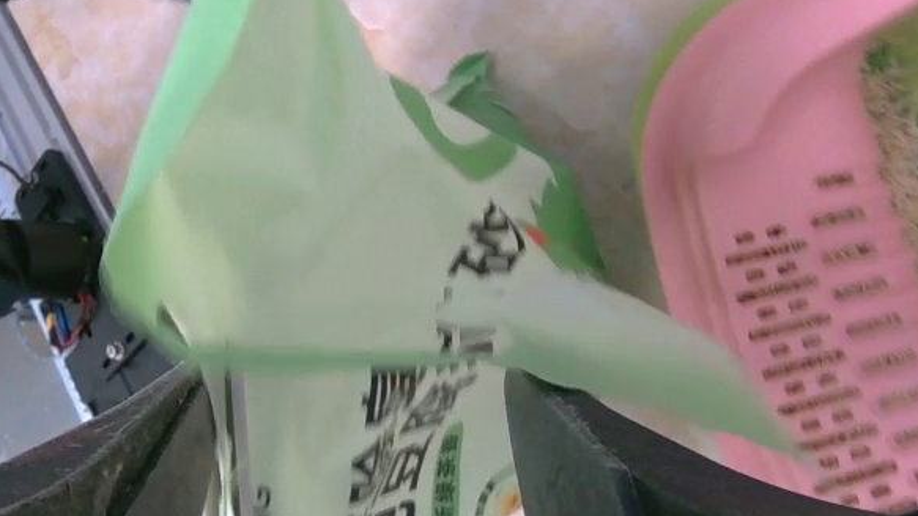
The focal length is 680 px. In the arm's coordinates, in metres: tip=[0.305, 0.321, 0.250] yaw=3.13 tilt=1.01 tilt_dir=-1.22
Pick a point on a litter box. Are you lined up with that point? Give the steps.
Litter box: pixel (852, 225)
Where the gripper would land, going straight down: (596, 333)
Gap right in the image ~ 0.103 m
Gap up in the image ~ 0.040 m
Image right, in the arm's axes = (cos(yaw), sin(yaw)) = (cos(3.13), sin(3.13)) = (-1.000, 0.012)
Image up, in the arm's axes = (-sin(yaw), cos(yaw)) = (-0.012, -1.000)
Move = gap right * image right + gap up * image up = 0.103 * (-1.000, 0.012) + 0.040 * (-0.012, -1.000) = (-0.103, -0.039) m
New position = tip + move = (0.305, 0.321) + (-0.103, -0.039) = (0.202, 0.282) m
Length of the move = sqrt((-0.103)**2 + (-0.039)**2) = 0.110 m
Lined up (within 0.02 m)? 0.110 >= 0.02, so no
